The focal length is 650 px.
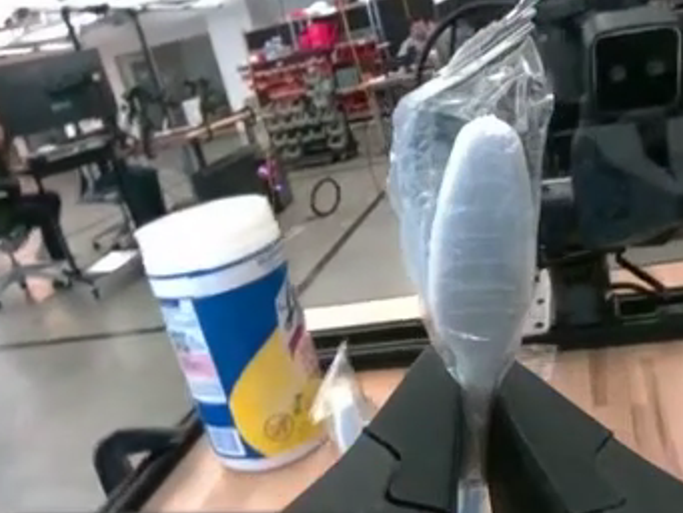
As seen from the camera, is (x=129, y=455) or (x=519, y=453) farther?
(x=129, y=455)

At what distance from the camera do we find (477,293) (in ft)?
0.292

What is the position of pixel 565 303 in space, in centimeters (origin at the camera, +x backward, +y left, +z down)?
(-64.7, -23.1, 4.8)

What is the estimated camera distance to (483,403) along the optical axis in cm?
8.9

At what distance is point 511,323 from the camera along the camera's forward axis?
89mm

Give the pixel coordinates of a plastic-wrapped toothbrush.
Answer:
(477, 231)

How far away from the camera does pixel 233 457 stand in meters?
0.634

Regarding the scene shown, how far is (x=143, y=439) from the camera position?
72.4 centimetres

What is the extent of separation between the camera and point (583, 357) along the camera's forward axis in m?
0.700

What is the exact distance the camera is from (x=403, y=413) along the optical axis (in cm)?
8.1

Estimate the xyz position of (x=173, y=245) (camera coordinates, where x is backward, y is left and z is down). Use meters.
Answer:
(-0.574, 0.142, -0.009)

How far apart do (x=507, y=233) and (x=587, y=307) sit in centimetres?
62.3

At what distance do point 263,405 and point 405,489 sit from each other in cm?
56.4

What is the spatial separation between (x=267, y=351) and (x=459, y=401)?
522mm

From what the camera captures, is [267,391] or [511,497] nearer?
[511,497]

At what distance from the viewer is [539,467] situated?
67 mm

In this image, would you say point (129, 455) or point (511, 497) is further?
point (129, 455)
